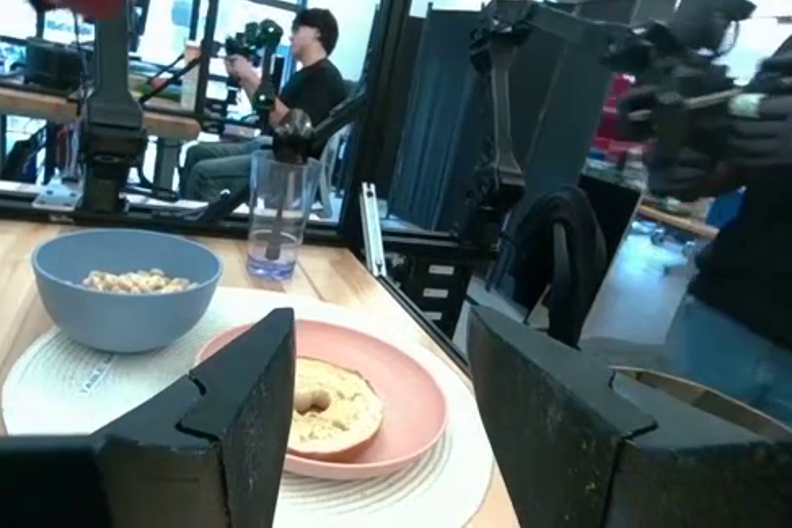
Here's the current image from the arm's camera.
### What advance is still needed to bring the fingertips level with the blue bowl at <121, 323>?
9.9 inches.

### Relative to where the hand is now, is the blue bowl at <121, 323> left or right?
Left.

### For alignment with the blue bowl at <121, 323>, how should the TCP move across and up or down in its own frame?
6.7 inches left, 5.4 inches down.

